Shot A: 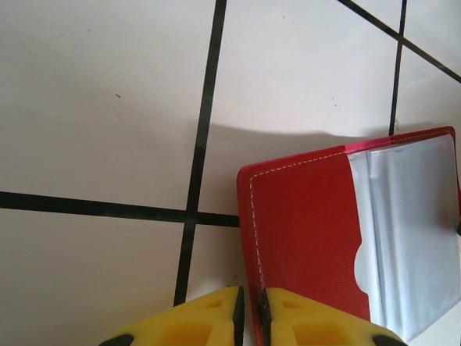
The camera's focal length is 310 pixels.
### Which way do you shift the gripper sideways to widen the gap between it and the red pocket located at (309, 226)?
Left

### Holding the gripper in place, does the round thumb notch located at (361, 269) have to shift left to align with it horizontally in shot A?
Yep

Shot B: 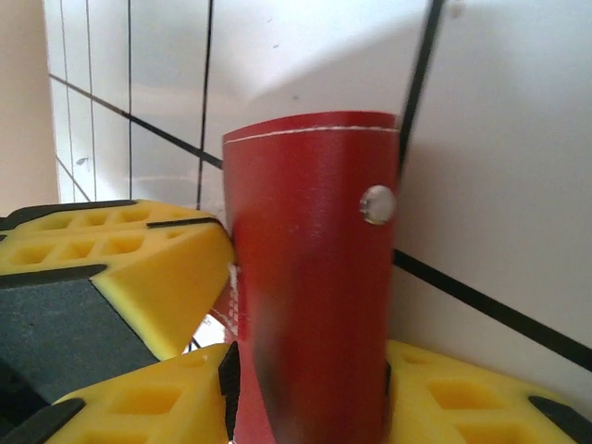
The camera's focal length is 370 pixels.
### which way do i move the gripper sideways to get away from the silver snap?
Left

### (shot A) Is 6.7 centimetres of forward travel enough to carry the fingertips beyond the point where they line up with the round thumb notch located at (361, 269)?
Yep

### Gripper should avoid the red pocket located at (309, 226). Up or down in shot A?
Down

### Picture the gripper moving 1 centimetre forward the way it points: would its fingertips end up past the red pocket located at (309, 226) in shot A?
Nope

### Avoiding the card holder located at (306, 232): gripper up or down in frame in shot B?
Down

